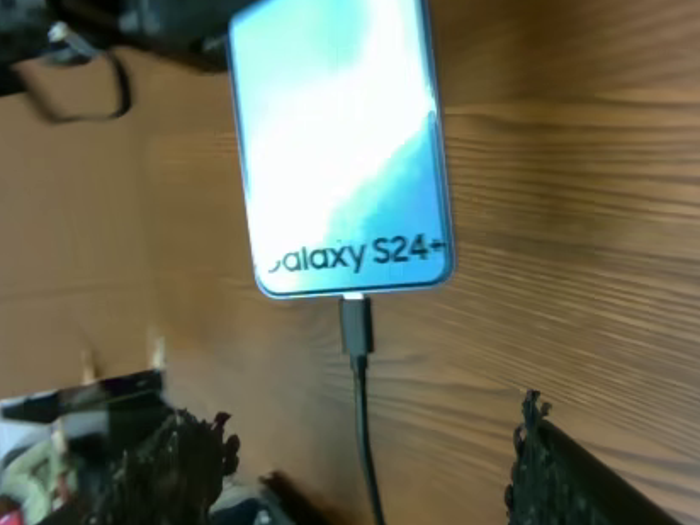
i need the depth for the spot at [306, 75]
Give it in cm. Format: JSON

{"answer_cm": 18.7}

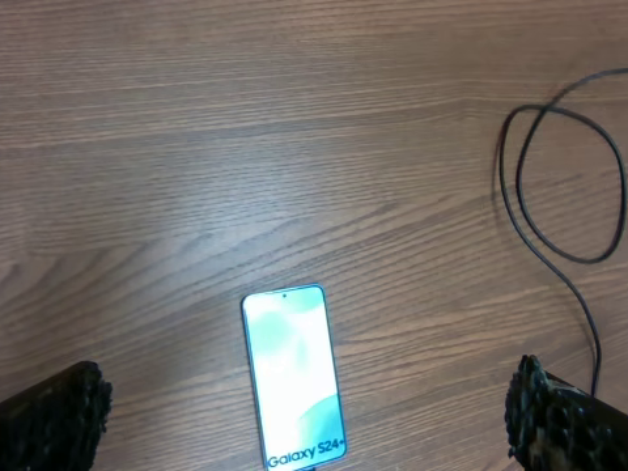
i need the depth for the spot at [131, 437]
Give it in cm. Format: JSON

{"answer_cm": 34.0}

